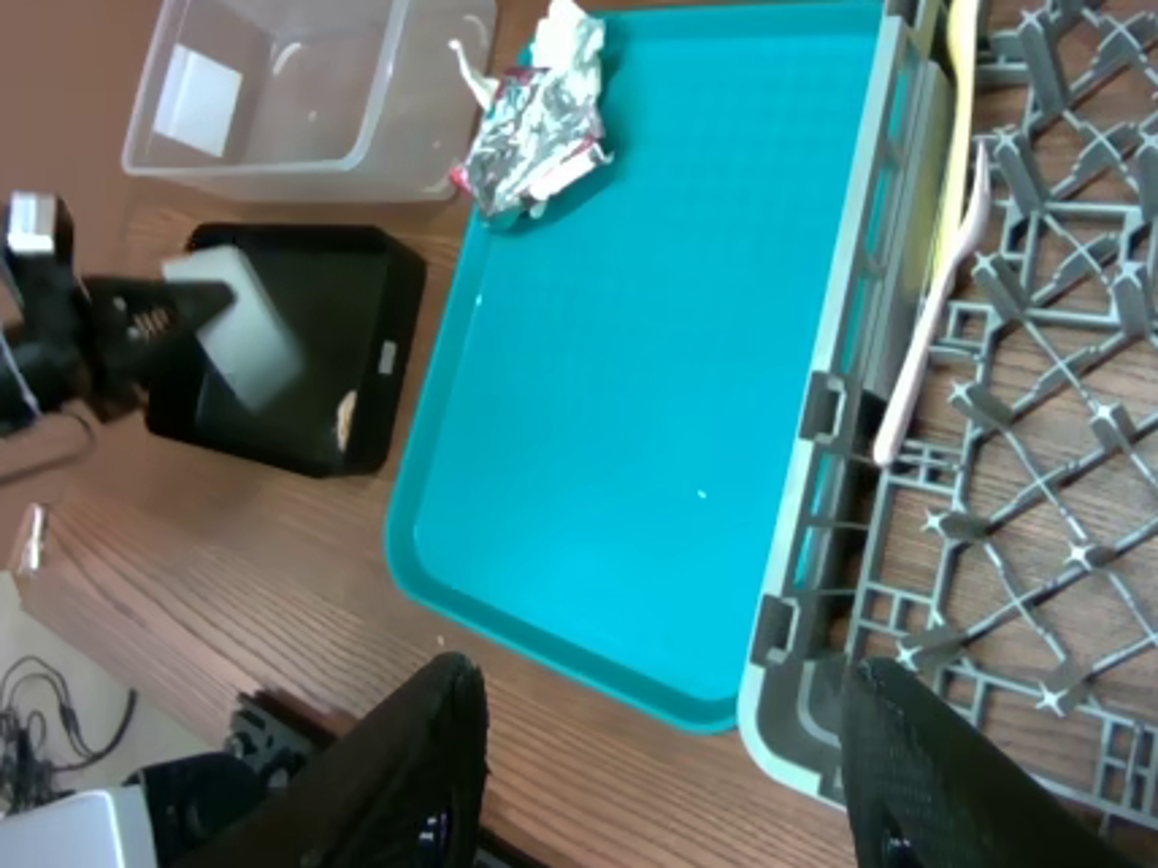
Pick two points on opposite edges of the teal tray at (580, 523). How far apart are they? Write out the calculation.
Real size ≈ 41.4 cm
Opposite edges: (551, 663), (692, 10)
Size in the image = √((692 − 551)² + (663 − 10)²) = 668 px
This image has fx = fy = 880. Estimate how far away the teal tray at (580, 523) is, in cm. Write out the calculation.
Distance from the camera = focal length × real size / size in the image = 880 × 41.4 / 668 = 54.5 cm
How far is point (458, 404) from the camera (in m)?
0.61
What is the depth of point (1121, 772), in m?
0.36
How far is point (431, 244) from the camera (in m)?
0.66
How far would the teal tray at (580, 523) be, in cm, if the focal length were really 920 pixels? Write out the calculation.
Distance from the camera = focal length × real size / size in the image = 920 × 41.4 / 668 = 57.0 cm
